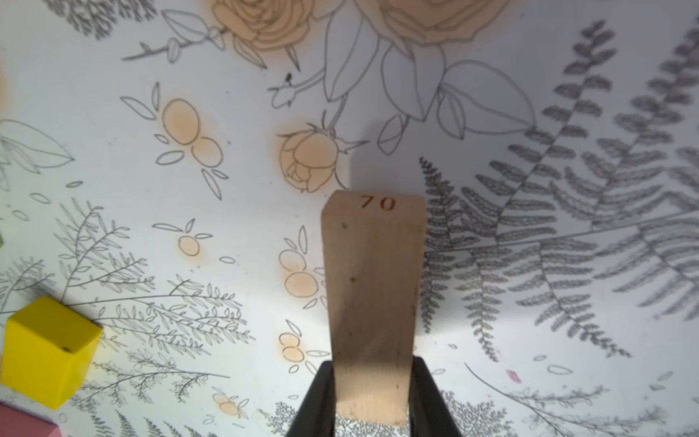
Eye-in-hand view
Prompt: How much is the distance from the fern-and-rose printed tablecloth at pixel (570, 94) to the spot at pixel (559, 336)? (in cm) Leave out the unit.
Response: 7.6

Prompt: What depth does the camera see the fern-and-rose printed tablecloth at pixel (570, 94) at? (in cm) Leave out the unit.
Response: 6.4

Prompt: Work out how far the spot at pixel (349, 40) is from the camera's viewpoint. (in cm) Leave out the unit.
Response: 6.9

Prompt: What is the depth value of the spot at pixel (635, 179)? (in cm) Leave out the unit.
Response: 6.8

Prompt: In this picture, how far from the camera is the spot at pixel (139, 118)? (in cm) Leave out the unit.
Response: 9.0

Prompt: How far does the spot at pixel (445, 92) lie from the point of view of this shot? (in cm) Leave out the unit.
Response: 6.9

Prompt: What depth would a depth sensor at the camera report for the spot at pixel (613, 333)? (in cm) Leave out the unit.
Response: 8.9

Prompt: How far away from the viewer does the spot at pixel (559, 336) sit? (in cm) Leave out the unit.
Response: 9.3

